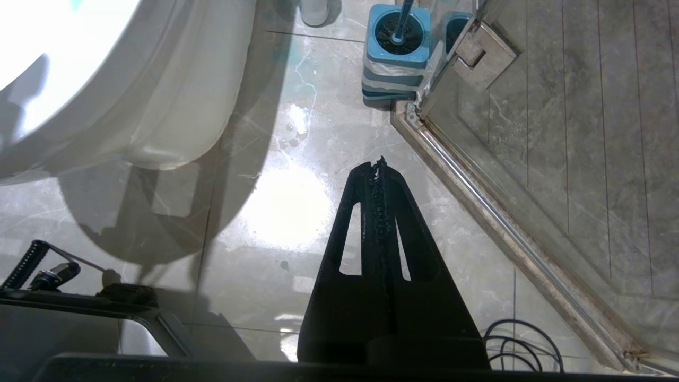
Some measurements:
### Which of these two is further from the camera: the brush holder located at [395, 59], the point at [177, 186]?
the point at [177, 186]

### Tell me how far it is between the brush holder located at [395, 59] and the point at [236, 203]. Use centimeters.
37.9cm

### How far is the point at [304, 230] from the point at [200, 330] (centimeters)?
24.9cm

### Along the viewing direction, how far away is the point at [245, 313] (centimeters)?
60.5cm

